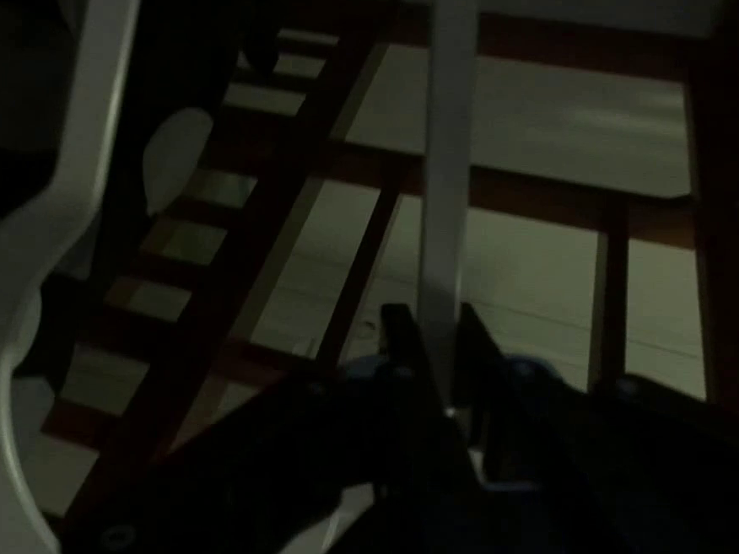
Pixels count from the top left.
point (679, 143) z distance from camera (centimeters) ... 114.4
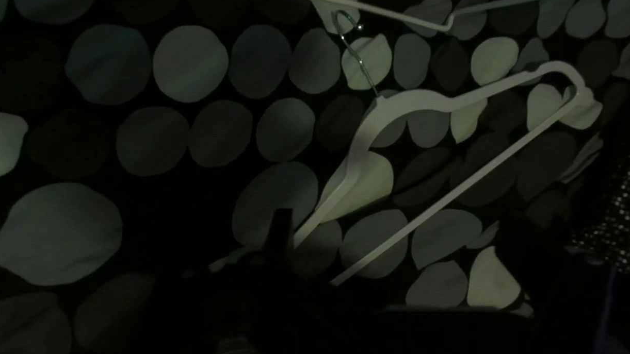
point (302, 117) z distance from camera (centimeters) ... 32.5
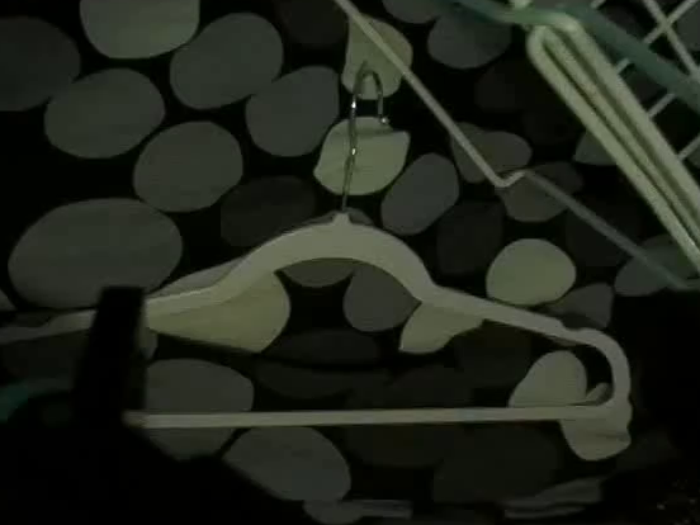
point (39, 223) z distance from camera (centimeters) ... 45.4
